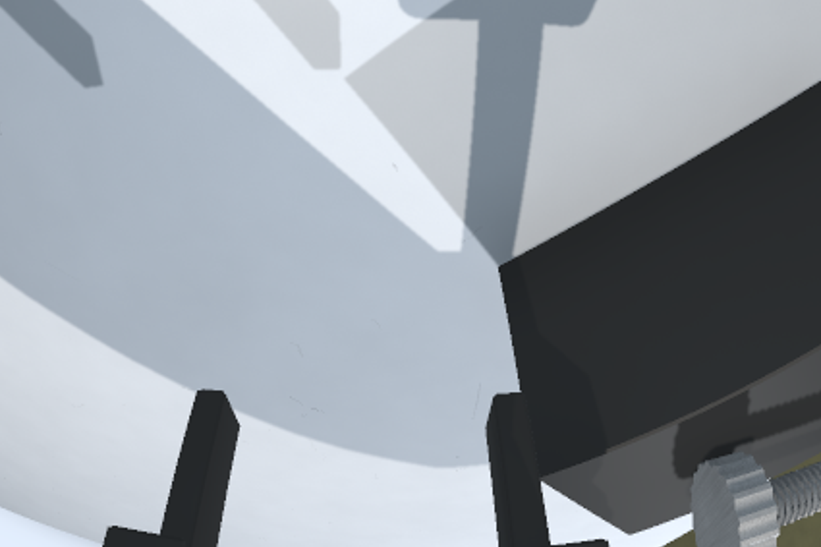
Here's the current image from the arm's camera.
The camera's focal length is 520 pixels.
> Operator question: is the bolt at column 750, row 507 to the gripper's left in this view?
no
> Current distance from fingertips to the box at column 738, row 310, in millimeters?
101
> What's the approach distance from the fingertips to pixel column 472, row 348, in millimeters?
74
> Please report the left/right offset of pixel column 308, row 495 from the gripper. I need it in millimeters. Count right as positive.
-56
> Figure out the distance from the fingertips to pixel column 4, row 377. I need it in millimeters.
285
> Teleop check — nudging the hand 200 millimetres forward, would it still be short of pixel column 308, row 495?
no
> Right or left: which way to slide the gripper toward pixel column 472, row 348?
right
